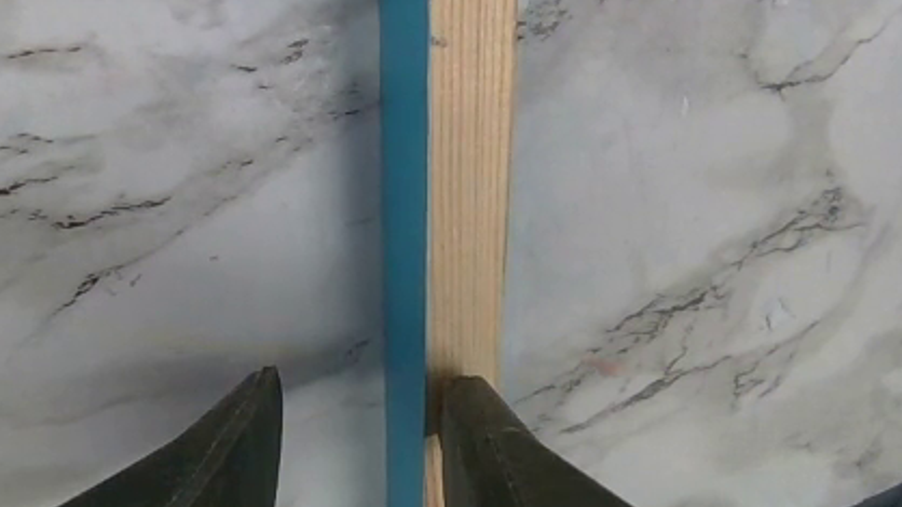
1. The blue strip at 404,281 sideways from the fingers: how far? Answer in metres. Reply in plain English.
The off-center distance of the blue strip at 404,281 from the gripper centerline is 0.007 metres right.
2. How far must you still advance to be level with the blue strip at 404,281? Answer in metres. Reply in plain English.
The fingertips would draw level with the blue strip at 404,281 after a forward move of 0.015 metres.
